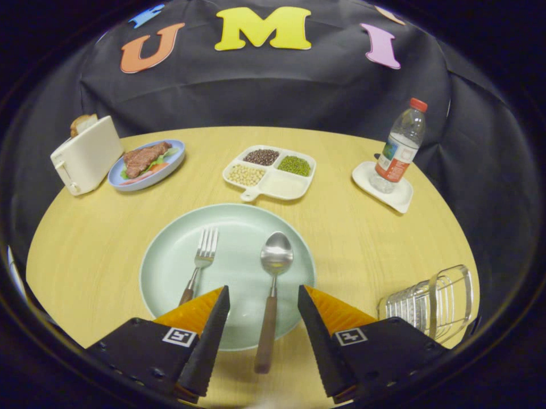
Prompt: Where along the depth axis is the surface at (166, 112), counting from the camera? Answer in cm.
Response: 56.6 cm.

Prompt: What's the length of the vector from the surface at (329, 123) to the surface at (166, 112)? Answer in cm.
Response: 67.9 cm.

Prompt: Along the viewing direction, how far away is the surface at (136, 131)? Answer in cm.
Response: 58.8 cm.

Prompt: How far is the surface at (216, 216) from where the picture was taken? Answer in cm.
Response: 24.4 cm.

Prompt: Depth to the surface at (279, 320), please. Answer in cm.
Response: 14.9 cm.

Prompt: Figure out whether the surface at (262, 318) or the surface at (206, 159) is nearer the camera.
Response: The surface at (262, 318).

